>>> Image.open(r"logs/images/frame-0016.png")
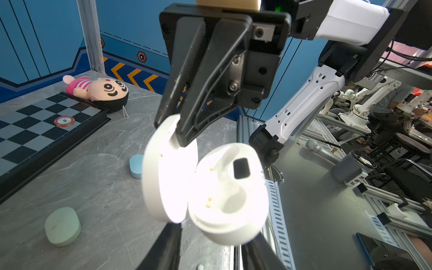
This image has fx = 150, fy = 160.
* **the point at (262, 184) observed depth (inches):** 3.0
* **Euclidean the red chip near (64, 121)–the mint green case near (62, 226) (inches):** 10.2
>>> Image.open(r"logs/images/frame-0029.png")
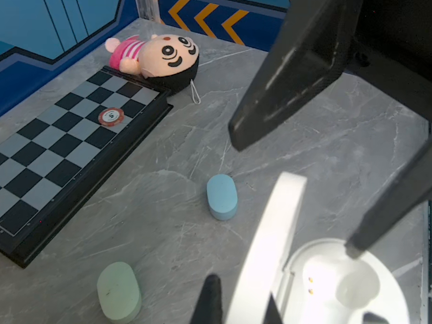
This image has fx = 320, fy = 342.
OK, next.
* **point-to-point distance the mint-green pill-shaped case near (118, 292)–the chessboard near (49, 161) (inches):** 8.4
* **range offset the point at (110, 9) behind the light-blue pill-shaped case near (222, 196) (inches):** 12.5
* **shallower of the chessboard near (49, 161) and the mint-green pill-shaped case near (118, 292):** mint-green pill-shaped case
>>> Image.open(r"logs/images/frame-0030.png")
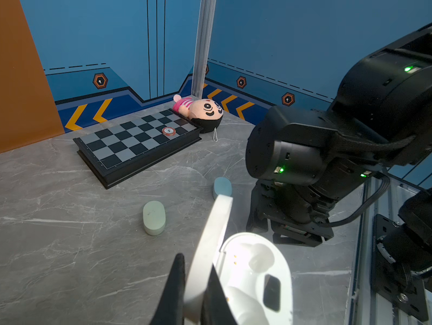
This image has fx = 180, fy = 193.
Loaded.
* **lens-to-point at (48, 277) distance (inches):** 9.3
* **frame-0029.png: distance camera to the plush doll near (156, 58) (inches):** 21.7
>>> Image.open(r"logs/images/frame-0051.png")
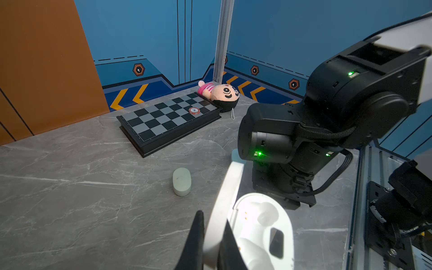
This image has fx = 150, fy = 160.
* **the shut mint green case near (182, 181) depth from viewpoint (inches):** 13.0
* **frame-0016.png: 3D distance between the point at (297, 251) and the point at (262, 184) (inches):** 16.4
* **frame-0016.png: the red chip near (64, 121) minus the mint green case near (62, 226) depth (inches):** 5.4
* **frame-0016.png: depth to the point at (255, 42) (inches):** 4.6
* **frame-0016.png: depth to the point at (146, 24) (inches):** 24.3
